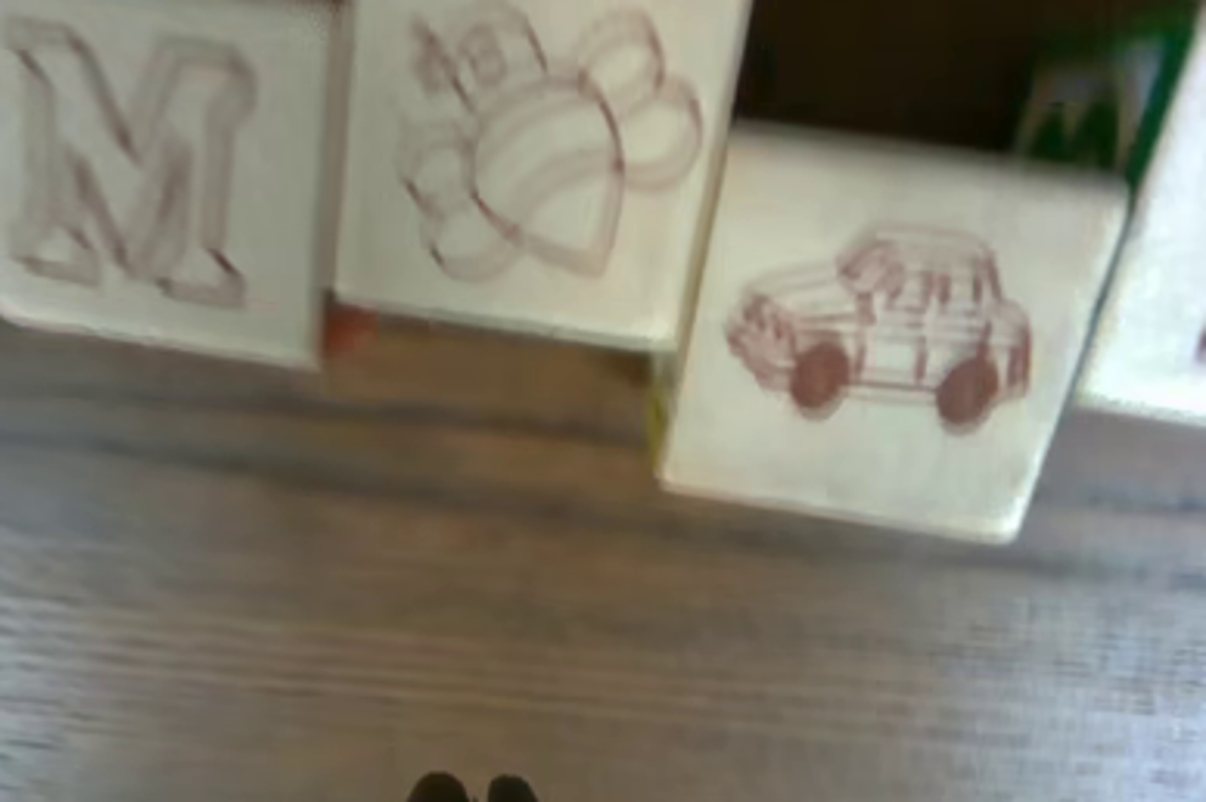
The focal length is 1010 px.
To put the bee block at pixel (545,113) where the car block at pixel (890,337) is, should it go right or left in the photo?
A) right
B) left
A) right

In this photo, would you say the car block at pixel (890,337) is down or up from the bee block at pixel (545,113)?
A) down
B) up
A) down

Does the car block at pixel (890,337) exceed the width that fits between gripper fingers opened to 1 centimeter?
A) No
B) Yes
B) Yes

